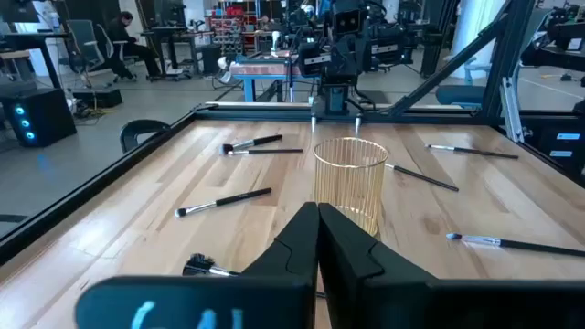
Do we move right or left to line up with the silver ferrule at pixel column 486, row 240?
The answer is right.
Robot self-check: advance 16 in in gripper direction; still short of the silver ferrule at pixel column 486, row 240? Yes or no?
no
Looking at this wrist-camera photo, should the end effector go up or down to be pointed right at the silver ferrule at pixel column 486, row 240?
Looks like down.
